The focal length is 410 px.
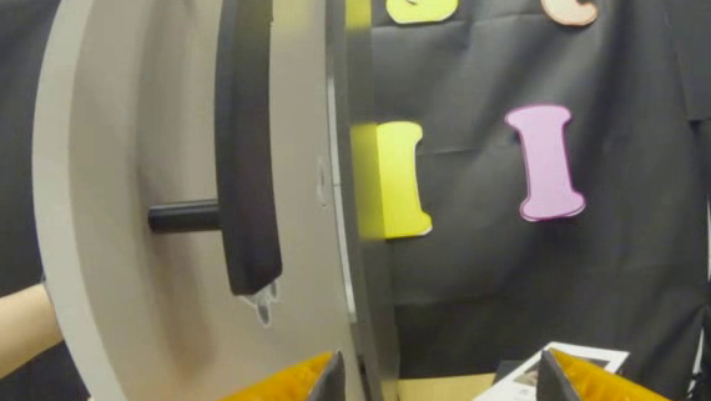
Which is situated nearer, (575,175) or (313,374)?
(313,374)

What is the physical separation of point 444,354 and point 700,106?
917mm

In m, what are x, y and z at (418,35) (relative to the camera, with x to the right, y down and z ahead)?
(0.133, -0.442, 0.861)

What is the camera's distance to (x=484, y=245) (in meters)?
0.831

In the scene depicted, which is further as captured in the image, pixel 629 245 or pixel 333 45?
pixel 629 245

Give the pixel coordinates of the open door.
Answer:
[160,245]

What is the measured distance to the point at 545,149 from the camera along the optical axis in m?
0.792

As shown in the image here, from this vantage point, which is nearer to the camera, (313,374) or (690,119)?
(313,374)

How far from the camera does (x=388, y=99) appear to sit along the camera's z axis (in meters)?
0.869

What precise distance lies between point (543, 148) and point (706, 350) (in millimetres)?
779

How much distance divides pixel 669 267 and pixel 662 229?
0.114m

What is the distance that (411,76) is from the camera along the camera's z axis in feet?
2.833

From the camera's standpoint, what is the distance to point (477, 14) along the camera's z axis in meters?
0.845

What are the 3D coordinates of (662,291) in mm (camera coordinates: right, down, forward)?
(730, 257, 728)

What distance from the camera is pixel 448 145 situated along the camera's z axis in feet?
2.790

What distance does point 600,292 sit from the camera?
0.774 meters

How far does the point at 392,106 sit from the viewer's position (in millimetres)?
869

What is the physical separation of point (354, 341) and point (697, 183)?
0.877 m
